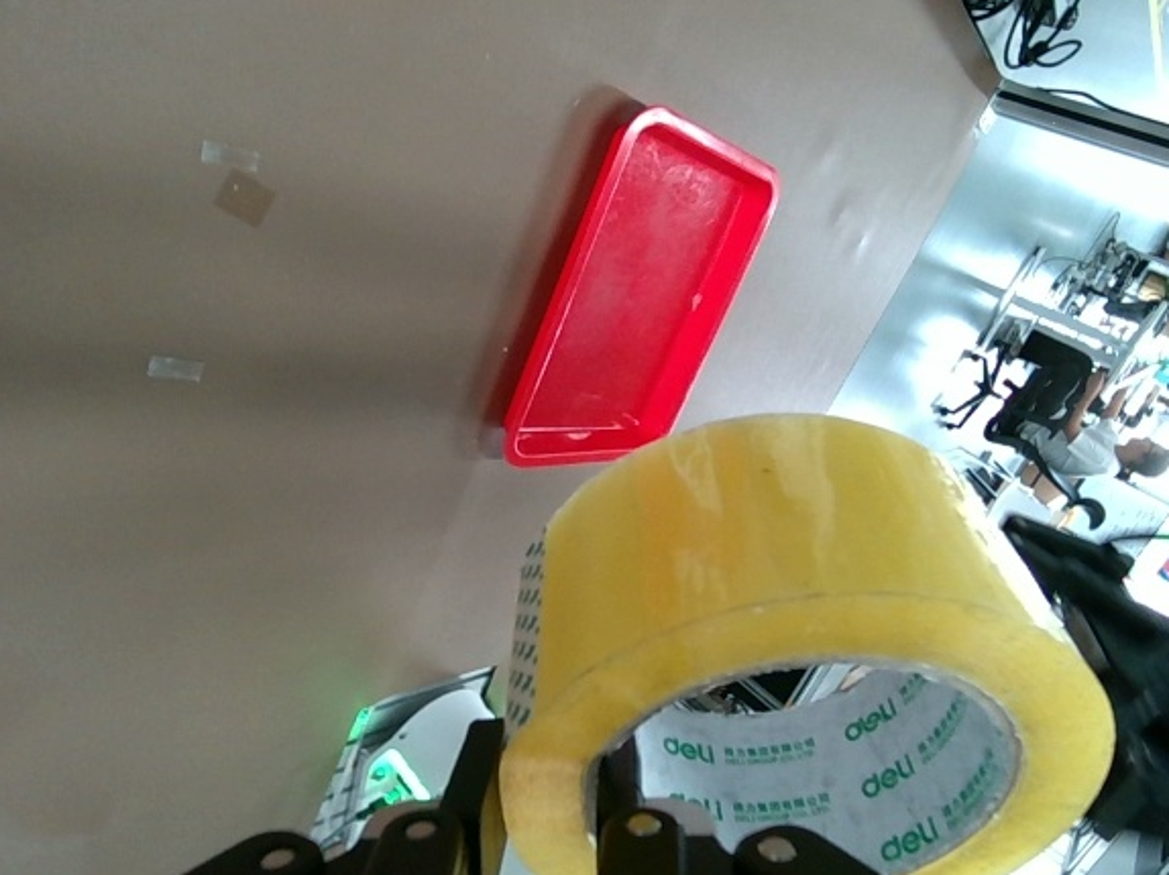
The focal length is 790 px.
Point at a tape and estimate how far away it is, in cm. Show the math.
Pixel: (756, 544)
Edges: (518, 660), (1080, 660)
Apparent size = 1080 − 518 = 562 px
Real size ≈ 9.4 cm
Depth = focal length × real size ÷ apparent size = 790 × 9.4 ÷ 562 = 13.2 cm
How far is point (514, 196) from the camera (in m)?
0.614
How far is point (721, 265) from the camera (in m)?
0.864
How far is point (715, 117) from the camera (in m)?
0.741
